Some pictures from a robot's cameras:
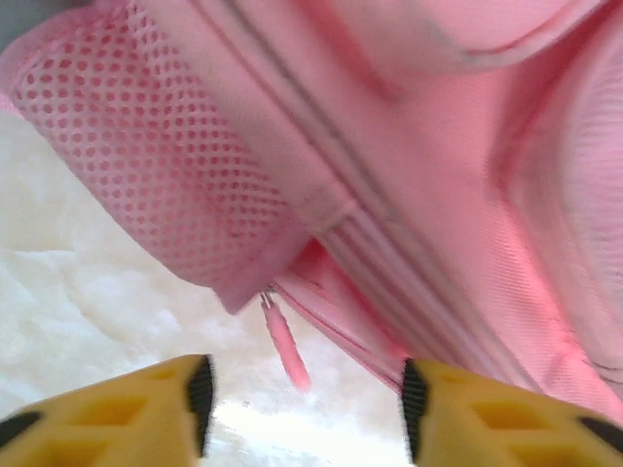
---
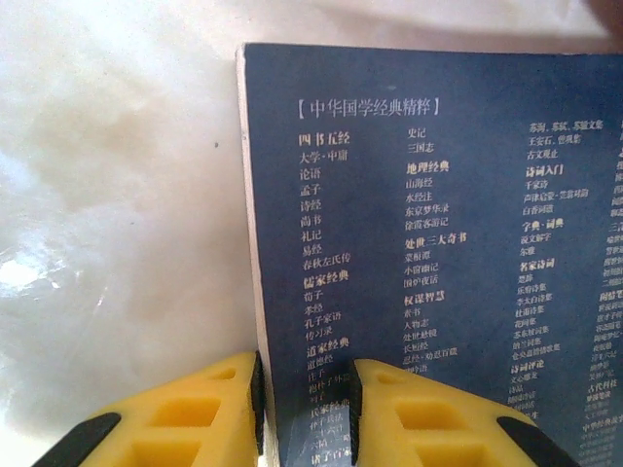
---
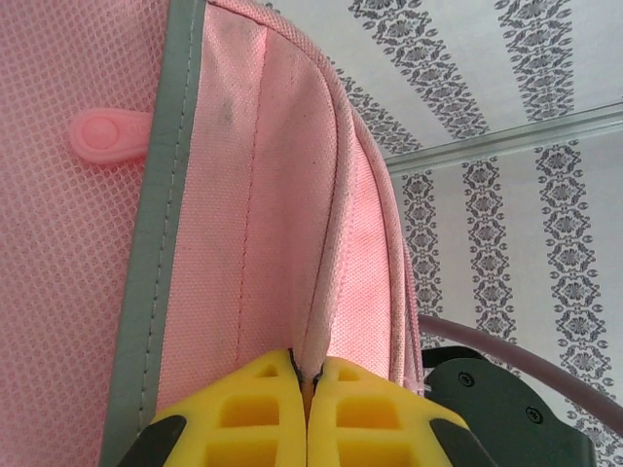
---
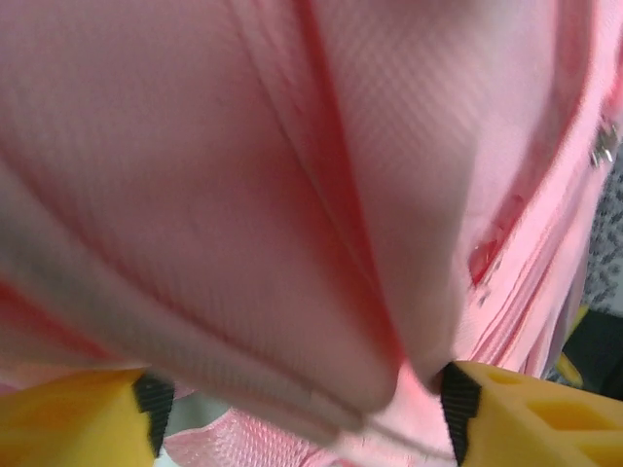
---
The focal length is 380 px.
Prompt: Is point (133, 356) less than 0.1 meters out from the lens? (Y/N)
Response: Y

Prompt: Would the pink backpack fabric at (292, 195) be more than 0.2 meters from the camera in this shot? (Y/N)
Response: N

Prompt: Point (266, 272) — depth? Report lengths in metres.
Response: 0.086 meters

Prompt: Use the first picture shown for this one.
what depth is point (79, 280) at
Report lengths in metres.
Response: 0.154 meters

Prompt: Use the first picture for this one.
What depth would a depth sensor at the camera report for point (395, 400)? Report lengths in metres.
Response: 0.170 meters

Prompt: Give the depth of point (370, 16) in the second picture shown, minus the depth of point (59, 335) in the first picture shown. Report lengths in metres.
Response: -0.069 meters

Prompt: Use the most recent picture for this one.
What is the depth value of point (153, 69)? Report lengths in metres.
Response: 0.077 meters

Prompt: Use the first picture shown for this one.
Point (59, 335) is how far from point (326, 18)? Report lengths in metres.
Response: 0.158 meters

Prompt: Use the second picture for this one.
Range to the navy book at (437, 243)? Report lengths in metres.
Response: 0.095 meters

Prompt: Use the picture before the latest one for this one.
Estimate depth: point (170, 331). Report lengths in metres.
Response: 0.088 meters

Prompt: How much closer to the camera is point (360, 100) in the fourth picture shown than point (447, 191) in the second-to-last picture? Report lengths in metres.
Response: 0.738 meters

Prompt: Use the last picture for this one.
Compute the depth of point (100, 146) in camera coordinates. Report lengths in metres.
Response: 0.075 meters

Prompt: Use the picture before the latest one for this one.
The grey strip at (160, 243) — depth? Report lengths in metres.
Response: 0.086 meters

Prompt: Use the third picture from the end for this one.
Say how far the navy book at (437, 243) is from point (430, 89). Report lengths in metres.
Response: 0.036 meters

